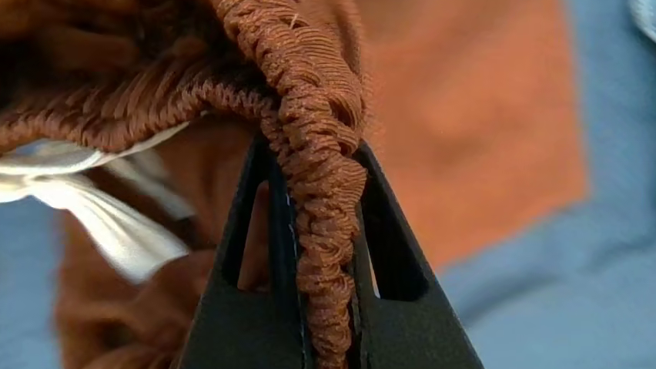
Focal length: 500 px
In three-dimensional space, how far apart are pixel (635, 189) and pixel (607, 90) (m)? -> It comes to 0.084 meters.
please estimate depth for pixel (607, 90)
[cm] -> Around 41.0 centimeters.
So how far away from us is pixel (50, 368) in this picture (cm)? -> About 25.4 centimeters.
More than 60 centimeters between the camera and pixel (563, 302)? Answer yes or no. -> no
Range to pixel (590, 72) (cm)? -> About 40.2 centimeters from the camera.
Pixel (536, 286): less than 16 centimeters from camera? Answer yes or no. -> no
